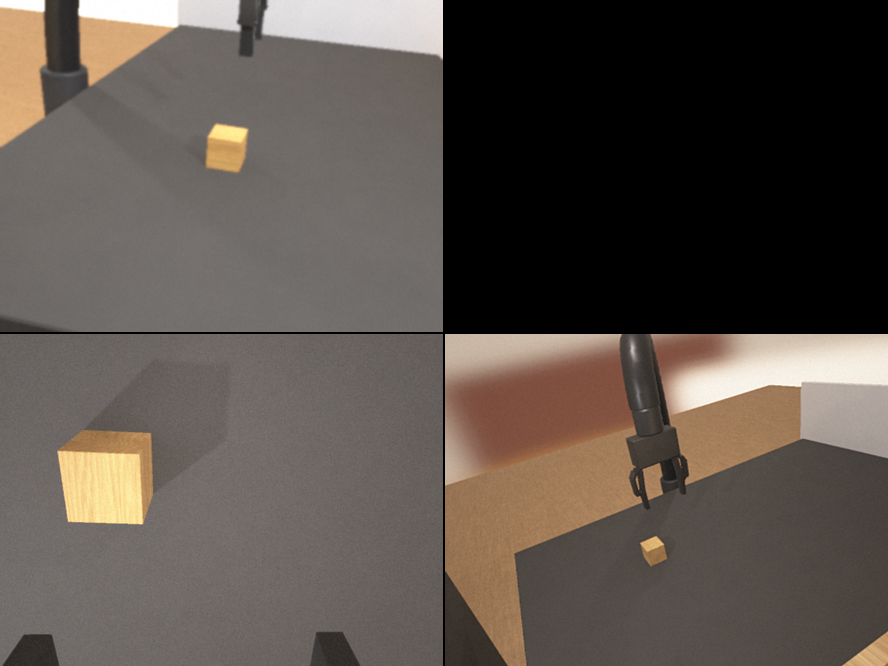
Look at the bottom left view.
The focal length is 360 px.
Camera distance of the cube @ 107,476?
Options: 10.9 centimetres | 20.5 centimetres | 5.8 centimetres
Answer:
20.5 centimetres
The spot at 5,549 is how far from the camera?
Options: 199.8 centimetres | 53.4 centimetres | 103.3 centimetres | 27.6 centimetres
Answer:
27.6 centimetres
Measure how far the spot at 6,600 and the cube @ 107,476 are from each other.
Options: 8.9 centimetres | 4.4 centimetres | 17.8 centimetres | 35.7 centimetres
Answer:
17.8 centimetres
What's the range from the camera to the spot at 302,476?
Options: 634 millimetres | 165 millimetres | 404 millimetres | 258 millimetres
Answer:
258 millimetres
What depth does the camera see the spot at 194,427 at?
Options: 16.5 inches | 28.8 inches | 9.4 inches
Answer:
9.4 inches
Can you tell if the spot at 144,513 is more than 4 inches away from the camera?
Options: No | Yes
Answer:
Yes
